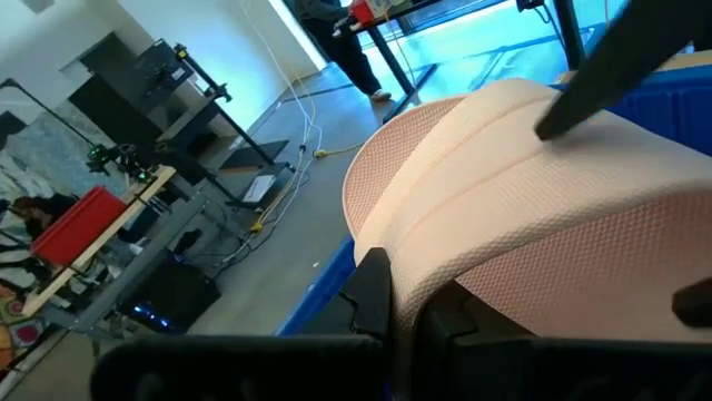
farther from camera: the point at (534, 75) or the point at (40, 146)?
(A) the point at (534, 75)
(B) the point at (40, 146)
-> (B) the point at (40, 146)
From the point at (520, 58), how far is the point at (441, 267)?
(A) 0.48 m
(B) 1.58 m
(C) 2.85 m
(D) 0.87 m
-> (C) 2.85 m
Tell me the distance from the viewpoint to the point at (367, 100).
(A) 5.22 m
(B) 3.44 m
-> (B) 3.44 m
